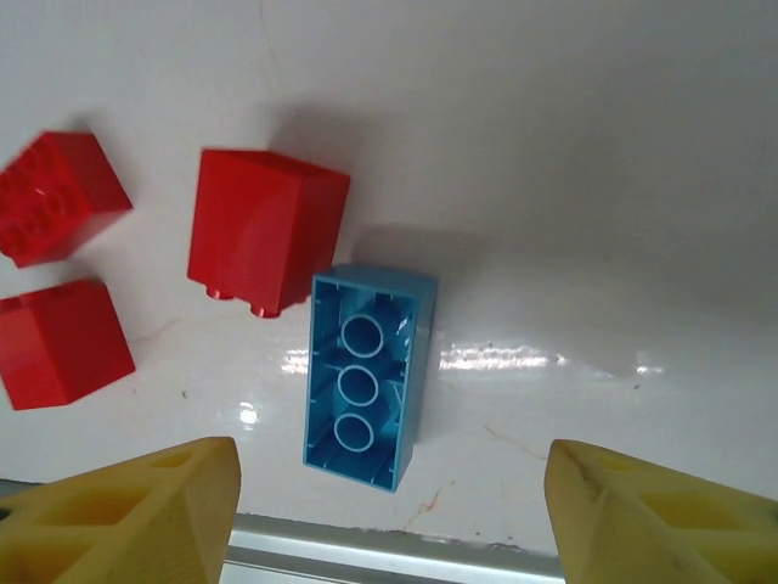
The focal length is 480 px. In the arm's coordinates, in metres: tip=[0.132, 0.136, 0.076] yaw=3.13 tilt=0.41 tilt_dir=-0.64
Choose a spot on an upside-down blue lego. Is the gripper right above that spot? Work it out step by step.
Upside-down blue lego: pixel (365, 377)
Going straight down, the gripper lands at: (457, 355)
Gap right in the image ~ -0.026 m
Gap up in the image ~ -0.005 m
Image right, in the arm's axes = (cos(yaw), sin(yaw)) = (cos(3.13), sin(3.13)) = (-1.000, 0.012)
Image up, in the arm's axes = (-sin(yaw), cos(yaw)) = (-0.012, -1.000)
Move = gap right * image right + gap up * image up = -0.026 * (-1.000, 0.012) + (-0.005) * (-0.012, -1.000) = (0.026, 0.005) m
New position = tip + move = (0.132, 0.136) + (0.026, 0.005) = (0.158, 0.141) m
Distance to move = sqrt(0.026**2 + 0.005**2) = 0.026 m
Lined up (within 0.02 m)? 0.026 >= 0.02, so no
